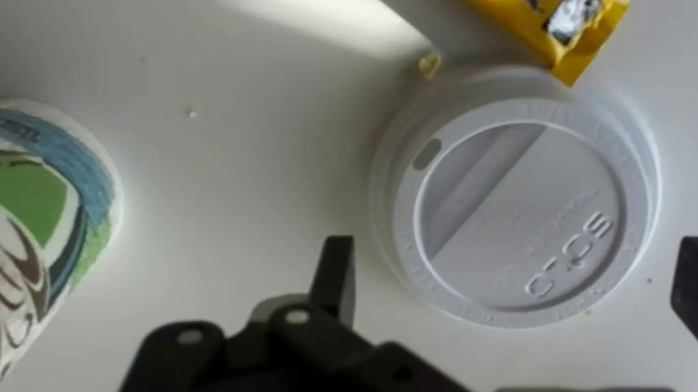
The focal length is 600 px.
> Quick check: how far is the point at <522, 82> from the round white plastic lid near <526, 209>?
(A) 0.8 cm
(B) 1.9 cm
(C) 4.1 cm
C
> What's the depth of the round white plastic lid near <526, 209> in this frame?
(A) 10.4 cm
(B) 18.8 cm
B
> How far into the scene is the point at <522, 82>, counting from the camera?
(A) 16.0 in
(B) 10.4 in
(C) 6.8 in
C
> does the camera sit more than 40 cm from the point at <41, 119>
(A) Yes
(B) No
B
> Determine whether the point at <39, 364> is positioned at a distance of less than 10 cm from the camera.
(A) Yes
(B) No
B
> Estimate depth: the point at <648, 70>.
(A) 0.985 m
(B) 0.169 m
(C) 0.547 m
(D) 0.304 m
B
